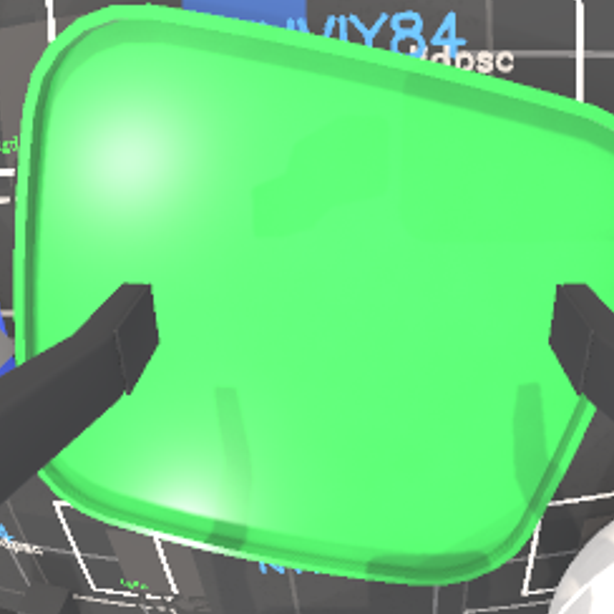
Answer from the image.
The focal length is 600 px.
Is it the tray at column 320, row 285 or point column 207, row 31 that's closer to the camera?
Point column 207, row 31.
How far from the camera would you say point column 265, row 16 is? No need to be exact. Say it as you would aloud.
Seventeen centimetres.
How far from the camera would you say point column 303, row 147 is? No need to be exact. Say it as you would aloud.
Nineteen centimetres.
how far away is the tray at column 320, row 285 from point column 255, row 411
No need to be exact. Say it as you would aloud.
Six centimetres.
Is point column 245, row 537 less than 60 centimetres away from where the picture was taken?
Yep.
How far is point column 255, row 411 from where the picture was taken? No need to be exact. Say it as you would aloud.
Twenty-three centimetres.
